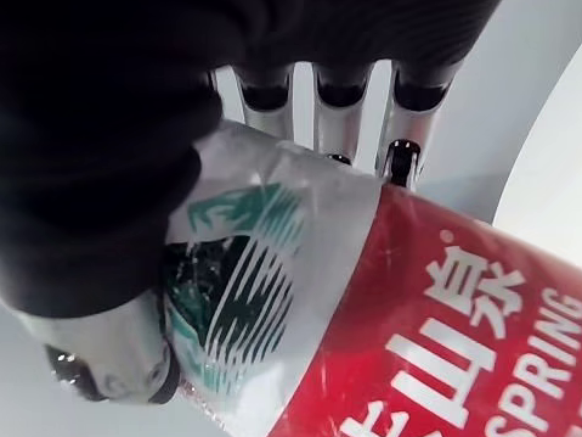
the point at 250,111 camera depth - 142mm.
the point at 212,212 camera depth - 77mm.
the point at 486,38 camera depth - 646mm.
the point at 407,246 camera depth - 74mm.
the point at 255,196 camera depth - 79mm.
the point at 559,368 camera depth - 61mm.
